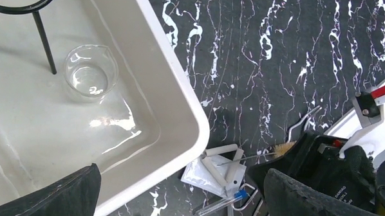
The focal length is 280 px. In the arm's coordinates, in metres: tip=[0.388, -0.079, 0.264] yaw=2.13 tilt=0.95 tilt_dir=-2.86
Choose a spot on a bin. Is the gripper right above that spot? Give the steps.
Bin: at (170, 70)
Spot straight below the gripper: (116, 153)
Offset right in the image ≈ 0.029 m
Offset up in the image ≈ 0.081 m
Image right, in the arm's axes = (cos(yaw), sin(yaw)) = (cos(2.13), sin(2.13)) = (-0.531, 0.848)
Image up, in the arm's axes = (-sin(yaw), cos(yaw)) = (-0.848, -0.531)
Move = offset right × image right + offset up × image up = 0.029 × (-0.531, 0.848) + 0.081 × (-0.848, -0.531) = (-0.084, -0.018) m
Target = tip + move = (0.388, -0.079) + (-0.084, -0.018) = (0.304, -0.097) m
Distance to move = √((-0.084)² + (-0.018)²) = 0.086 m
Lined up (within 0.02 m)? 0.086 ≥ 0.02, so no
